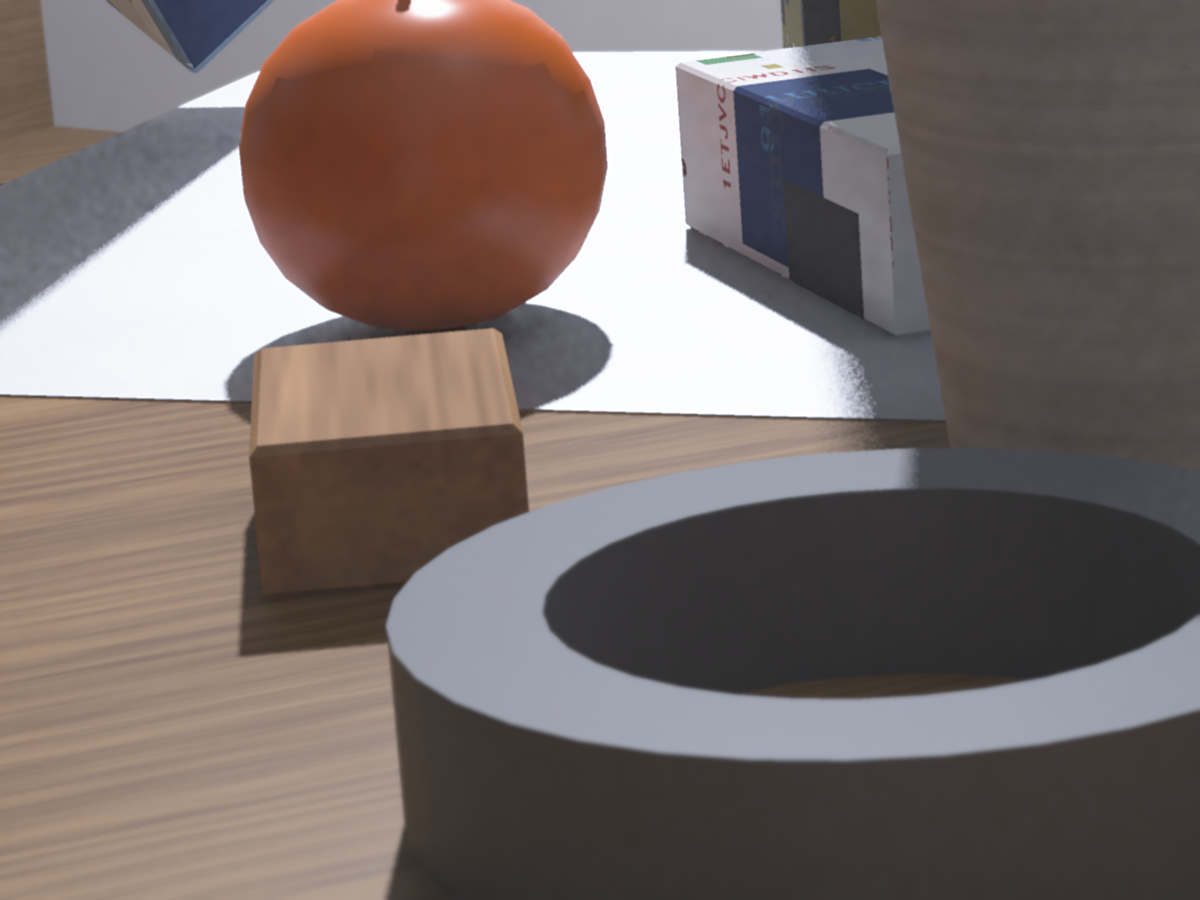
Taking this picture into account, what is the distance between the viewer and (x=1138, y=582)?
17.68 inches

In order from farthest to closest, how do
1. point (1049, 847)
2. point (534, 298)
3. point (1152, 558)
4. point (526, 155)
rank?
point (534, 298) > point (526, 155) > point (1152, 558) > point (1049, 847)

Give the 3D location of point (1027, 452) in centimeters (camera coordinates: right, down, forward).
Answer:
(5.4, 0.0, 47.5)

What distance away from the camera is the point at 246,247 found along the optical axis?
28.93 inches

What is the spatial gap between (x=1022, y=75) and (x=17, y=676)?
155 millimetres

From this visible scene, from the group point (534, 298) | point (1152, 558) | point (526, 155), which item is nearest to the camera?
point (1152, 558)

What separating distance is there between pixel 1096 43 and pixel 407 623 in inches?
5.31

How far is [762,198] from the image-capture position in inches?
26.80

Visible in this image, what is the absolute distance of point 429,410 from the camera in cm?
52.4

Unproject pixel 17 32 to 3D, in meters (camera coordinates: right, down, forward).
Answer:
(-0.751, -0.539, 4.892)

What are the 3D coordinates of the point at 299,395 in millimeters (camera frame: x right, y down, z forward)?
(-43, -8, 536)

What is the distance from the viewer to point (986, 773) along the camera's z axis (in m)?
0.38

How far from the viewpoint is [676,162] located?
0.79 m

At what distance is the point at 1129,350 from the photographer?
51.5 cm

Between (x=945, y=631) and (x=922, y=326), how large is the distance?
169 mm

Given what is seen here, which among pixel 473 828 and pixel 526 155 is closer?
pixel 473 828

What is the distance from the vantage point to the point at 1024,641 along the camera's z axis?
0.46 meters

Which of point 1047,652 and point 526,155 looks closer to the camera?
point 1047,652

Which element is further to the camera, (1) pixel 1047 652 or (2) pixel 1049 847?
(1) pixel 1047 652

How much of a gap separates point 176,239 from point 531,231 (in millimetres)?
132

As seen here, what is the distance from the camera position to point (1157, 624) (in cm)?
44.7

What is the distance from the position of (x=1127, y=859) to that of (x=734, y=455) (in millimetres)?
197

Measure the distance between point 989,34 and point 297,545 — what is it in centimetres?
11.6
